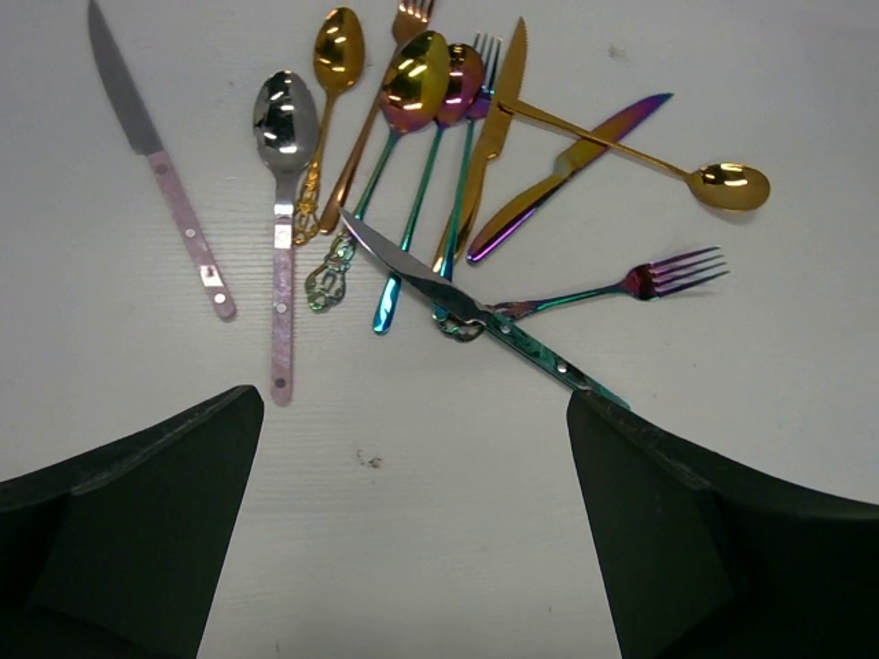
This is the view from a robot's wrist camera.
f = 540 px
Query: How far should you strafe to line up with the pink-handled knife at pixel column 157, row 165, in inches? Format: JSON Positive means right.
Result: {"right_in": -6.7}
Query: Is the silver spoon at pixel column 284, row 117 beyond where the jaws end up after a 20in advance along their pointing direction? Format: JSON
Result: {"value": false}
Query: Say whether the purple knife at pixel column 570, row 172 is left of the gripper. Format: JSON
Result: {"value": false}
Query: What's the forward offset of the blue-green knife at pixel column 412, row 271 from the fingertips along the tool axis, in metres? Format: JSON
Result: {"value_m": 0.173}
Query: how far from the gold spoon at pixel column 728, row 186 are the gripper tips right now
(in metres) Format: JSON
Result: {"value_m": 0.347}
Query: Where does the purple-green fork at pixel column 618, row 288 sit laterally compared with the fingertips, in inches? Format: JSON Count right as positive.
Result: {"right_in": 5.3}
